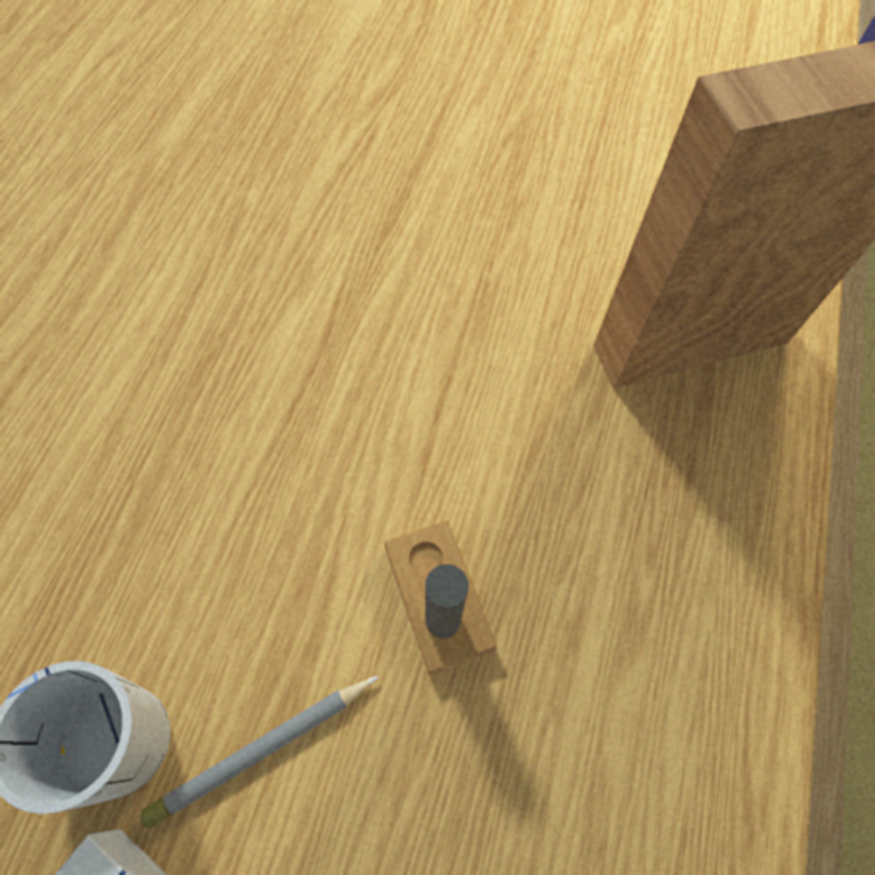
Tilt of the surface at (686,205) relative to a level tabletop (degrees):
90
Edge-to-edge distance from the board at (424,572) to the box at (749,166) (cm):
12.1
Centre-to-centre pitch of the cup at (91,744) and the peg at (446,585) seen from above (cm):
14.9
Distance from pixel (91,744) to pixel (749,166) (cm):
34.3
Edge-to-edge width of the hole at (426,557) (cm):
1.6
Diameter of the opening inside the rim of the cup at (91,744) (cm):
4.5
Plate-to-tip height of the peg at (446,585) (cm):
6.4
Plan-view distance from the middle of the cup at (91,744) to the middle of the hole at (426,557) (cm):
15.4
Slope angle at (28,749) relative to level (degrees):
87
